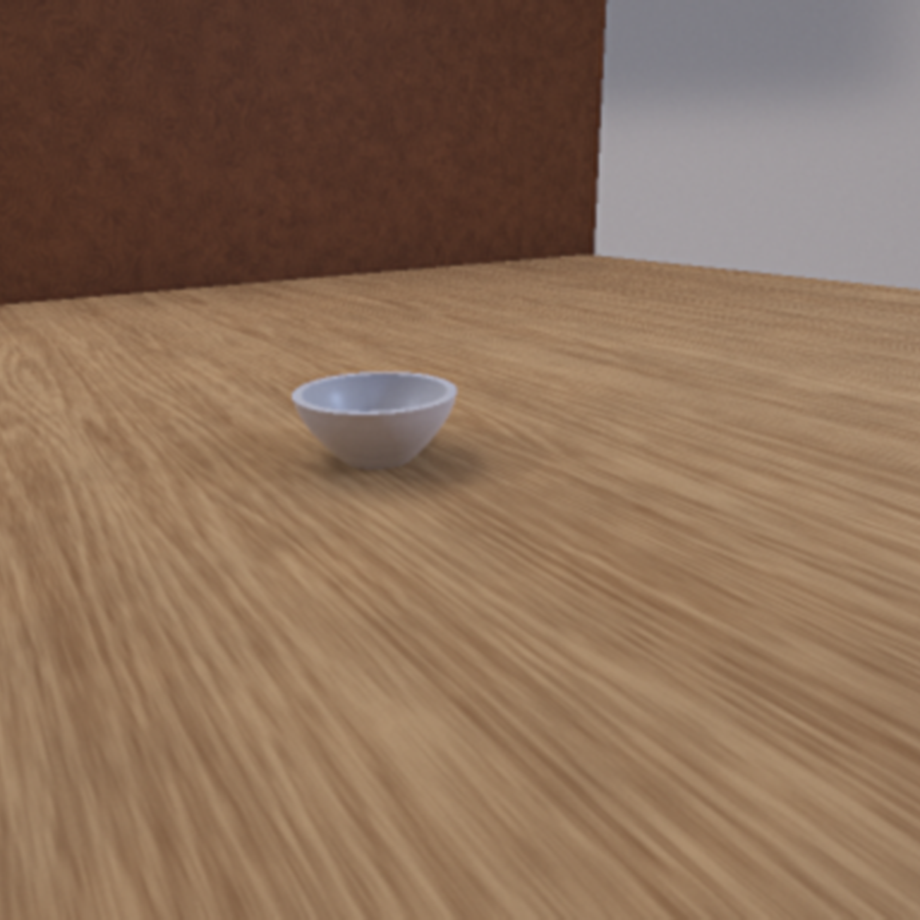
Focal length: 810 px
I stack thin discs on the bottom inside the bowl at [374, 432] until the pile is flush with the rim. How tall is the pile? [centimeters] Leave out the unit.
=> 3
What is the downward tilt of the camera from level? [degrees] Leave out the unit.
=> 20
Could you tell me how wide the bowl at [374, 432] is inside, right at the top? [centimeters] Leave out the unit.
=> 7
